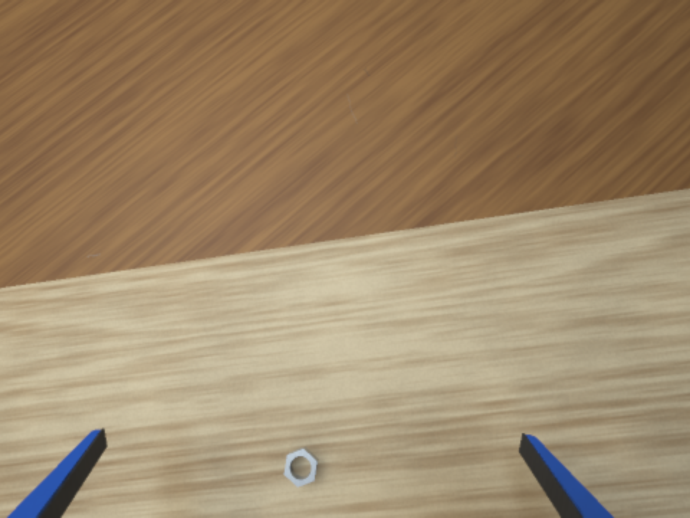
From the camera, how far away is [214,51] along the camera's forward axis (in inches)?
7.02

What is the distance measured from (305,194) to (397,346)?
6.6 centimetres

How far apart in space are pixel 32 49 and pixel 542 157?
23.4 centimetres

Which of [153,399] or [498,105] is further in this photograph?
[498,105]

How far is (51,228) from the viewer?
155 millimetres

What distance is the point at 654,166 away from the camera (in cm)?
16.0

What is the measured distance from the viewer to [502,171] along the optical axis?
160 mm

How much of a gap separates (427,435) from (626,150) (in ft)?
0.415

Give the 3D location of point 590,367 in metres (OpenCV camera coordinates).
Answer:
(0.078, 0.035, 0.139)

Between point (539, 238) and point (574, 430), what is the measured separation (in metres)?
0.063

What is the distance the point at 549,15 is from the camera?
0.180 m

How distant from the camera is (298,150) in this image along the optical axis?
0.536ft

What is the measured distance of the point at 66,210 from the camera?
0.157 metres

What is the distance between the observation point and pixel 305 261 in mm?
150

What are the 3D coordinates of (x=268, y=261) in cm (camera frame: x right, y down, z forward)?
(-2.9, 0.1, 15.0)
